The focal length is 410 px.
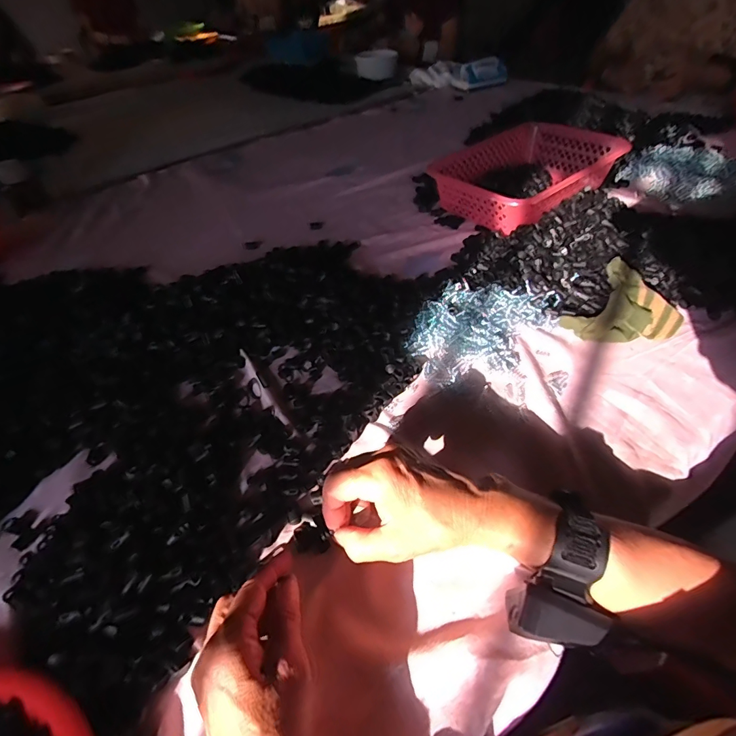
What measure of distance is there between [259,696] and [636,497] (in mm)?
332

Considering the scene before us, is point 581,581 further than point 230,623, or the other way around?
point 581,581

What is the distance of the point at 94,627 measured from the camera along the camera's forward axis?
0.311 metres

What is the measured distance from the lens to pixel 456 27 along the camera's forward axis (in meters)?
1.436

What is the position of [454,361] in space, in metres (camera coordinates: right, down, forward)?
(0.104, -0.008, 0.496)

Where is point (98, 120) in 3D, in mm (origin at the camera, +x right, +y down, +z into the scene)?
(-769, -705, 1172)

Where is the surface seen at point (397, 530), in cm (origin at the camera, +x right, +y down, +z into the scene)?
(2.2, 11.9, 30.1)

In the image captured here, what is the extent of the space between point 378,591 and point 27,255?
854 mm

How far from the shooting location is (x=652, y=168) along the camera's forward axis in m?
0.754

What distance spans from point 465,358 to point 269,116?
102.1 cm

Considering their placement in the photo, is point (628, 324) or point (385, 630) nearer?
point (385, 630)

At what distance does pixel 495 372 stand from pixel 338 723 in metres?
0.353

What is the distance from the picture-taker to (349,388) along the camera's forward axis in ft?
1.565

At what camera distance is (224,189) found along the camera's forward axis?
34.86 inches

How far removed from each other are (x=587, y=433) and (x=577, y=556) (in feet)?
0.539

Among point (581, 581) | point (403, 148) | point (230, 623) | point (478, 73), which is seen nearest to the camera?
point (230, 623)

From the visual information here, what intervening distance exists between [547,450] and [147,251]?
0.721m

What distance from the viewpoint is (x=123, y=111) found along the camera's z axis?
1201 mm

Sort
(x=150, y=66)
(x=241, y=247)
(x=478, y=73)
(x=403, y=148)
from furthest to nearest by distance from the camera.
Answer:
(x=150, y=66)
(x=478, y=73)
(x=403, y=148)
(x=241, y=247)

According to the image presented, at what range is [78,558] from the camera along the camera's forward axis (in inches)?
13.43

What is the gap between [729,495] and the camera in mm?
594

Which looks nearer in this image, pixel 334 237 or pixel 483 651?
pixel 483 651

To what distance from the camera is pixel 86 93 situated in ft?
5.942
